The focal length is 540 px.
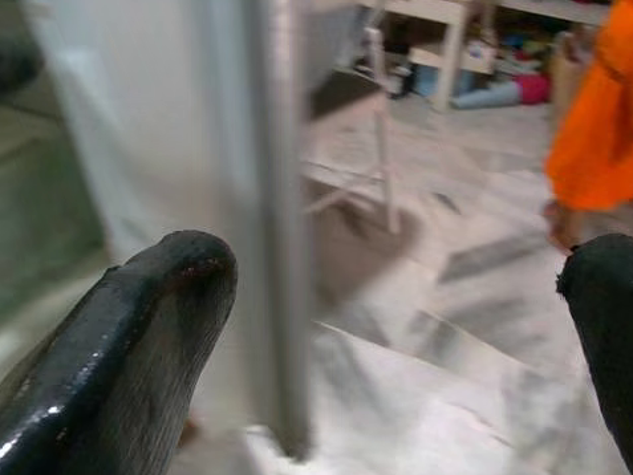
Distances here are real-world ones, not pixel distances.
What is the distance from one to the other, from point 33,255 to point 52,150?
0.546 ft

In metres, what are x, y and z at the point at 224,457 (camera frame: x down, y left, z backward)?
(0.373, 0.155, -0.928)

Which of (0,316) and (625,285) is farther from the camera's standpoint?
(0,316)

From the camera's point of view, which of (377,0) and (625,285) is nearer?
(625,285)

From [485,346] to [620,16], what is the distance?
0.703m

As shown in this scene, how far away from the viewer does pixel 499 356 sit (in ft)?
3.549

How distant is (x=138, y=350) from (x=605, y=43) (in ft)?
3.940

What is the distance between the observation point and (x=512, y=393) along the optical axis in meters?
1.014

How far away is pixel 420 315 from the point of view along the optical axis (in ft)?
3.825

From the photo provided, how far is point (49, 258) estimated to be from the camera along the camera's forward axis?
0.876 meters

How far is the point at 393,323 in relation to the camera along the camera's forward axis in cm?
114.9

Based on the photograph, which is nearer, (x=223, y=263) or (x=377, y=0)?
(x=223, y=263)

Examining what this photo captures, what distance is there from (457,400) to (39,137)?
832 mm

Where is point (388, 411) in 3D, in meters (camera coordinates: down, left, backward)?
(0.322, -0.133, -0.986)

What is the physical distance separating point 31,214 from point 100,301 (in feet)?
2.810

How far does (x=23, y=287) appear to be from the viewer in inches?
33.52

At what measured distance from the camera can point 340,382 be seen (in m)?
1.033

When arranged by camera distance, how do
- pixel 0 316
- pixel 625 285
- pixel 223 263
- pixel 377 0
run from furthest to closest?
1. pixel 377 0
2. pixel 0 316
3. pixel 223 263
4. pixel 625 285

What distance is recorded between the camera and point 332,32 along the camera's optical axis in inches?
39.53

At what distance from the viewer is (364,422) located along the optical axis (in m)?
0.971

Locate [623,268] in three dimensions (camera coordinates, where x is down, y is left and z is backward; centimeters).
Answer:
(0.5, -4.9, -8.2)

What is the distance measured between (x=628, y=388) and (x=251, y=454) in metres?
0.934

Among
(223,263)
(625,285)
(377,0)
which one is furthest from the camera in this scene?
(377,0)
